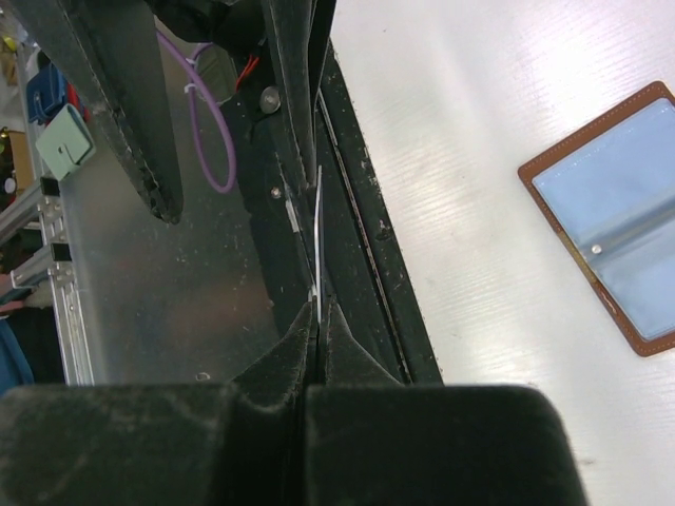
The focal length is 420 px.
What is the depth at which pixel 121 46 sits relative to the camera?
0.348ft

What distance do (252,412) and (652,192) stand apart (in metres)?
0.320

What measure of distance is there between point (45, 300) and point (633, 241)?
976 mm

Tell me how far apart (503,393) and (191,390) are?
2.6cm

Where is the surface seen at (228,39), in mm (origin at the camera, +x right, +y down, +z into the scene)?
(-115, -222, 423)

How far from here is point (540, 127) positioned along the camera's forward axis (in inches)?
12.34

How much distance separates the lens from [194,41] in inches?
16.05

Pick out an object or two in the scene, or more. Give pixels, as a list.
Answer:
- thin grey credit card (317, 237)

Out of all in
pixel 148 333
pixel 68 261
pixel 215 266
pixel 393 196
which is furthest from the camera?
pixel 68 261

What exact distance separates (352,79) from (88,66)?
0.336m

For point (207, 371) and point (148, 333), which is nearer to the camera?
point (207, 371)

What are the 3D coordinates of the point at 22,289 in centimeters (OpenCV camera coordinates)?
(-57.6, 6.2, 74.1)

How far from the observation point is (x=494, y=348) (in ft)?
1.085

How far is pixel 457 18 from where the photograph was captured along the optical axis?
347mm

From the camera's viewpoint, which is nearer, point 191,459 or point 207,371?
point 191,459

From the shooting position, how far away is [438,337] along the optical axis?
355 mm

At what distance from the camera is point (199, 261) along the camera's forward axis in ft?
1.668

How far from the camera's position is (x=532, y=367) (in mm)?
316
